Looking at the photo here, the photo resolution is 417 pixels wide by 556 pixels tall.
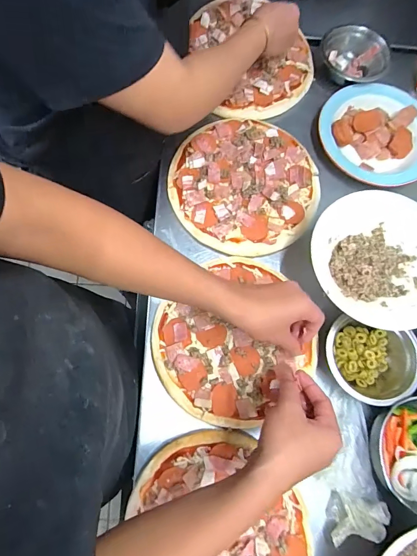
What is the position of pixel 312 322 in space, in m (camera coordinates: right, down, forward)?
(0.136, 0.059, 0.487)

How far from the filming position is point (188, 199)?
57.6 cm

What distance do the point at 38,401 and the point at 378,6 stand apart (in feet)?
3.181

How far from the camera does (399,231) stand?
0.551m

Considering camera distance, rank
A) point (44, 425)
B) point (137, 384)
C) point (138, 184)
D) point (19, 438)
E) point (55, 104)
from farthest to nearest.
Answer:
point (138, 184) → point (137, 384) → point (55, 104) → point (44, 425) → point (19, 438)

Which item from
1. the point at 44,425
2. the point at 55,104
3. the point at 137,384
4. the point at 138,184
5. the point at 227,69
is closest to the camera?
the point at 44,425

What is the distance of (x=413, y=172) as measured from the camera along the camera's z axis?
628 mm

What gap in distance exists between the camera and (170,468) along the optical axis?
0.472 metres

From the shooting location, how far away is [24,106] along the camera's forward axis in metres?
0.428

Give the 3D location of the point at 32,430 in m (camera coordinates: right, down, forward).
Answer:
(-0.120, 0.104, 0.235)

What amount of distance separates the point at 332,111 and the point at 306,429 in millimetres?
537

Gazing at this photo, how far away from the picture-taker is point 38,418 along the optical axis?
0.246m

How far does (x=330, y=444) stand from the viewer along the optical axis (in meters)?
0.400

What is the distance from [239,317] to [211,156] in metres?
0.307

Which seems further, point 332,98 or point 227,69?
point 332,98

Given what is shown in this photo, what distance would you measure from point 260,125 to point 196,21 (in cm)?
25.4

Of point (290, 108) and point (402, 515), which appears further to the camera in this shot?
point (290, 108)

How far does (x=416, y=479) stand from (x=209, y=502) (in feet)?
1.042

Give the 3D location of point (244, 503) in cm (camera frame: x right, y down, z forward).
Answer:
(3.2, 21.1, 34.3)

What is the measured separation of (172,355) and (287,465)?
20.7 centimetres

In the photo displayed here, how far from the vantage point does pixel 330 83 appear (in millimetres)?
698

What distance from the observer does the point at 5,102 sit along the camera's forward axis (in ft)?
1.397
